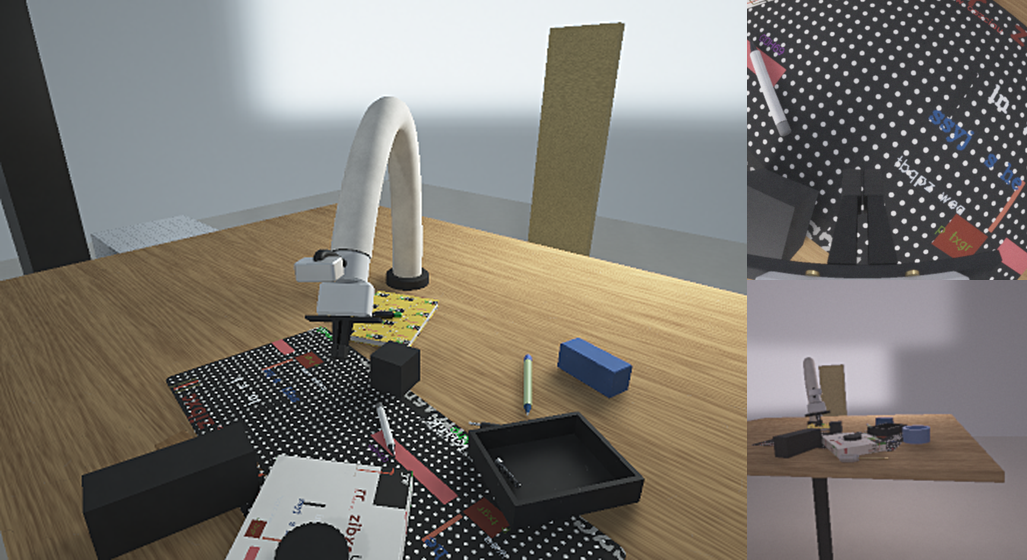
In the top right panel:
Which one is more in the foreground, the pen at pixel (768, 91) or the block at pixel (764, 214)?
The block.
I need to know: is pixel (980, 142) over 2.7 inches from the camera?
Yes.
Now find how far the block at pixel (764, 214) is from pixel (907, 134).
4.4 inches.
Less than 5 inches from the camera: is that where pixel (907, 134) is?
No.
